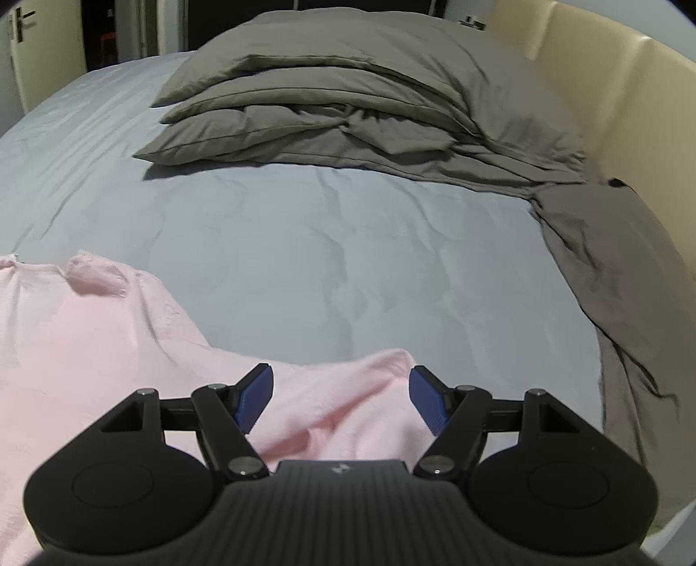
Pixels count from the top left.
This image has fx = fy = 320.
Prompt: What is the distance between the camera and the pale blue bed at (348, 243)? Round it.
Response: 0.40 metres

Prompt: Tell me the distance from the viewpoint to the point at (360, 19). Round it.
Response: 0.50 metres

Prompt: Is the point at (599, 252) more remote from the camera than the point at (485, 144)? (yes/no)
Response: No

Prompt: What's the spatial distance between the point at (485, 144) and the pale blue bed at (348, 243)? Round it.
Response: 0.41 metres

Prompt: In the actual world, the point at (360, 19) is how far from the point at (470, 99)? Round it.
Response: 0.28 metres

